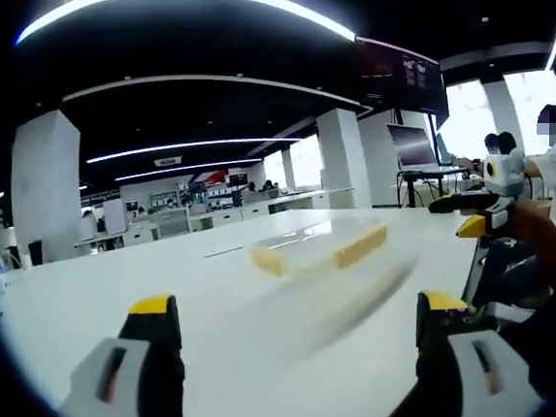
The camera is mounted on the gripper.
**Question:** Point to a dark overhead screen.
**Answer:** (398,71)

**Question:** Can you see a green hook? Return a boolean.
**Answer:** False

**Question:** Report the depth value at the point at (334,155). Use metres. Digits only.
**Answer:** 4.39

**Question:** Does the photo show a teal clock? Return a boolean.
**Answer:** False

